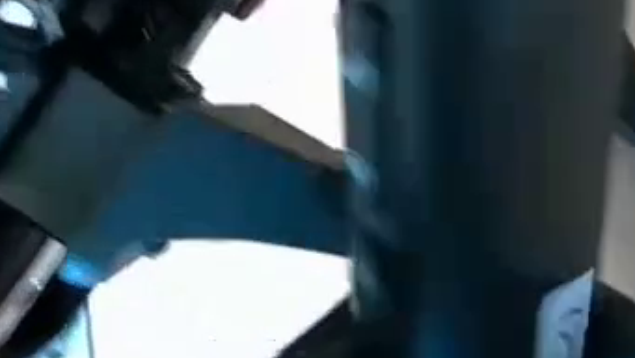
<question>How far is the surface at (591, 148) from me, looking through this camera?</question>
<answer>~2.8 inches</answer>
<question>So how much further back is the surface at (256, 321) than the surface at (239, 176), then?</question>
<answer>~4.8 inches</answer>
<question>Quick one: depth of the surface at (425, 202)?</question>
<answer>~2.7 inches</answer>
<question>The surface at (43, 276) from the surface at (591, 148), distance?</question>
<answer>~3.6 inches</answer>
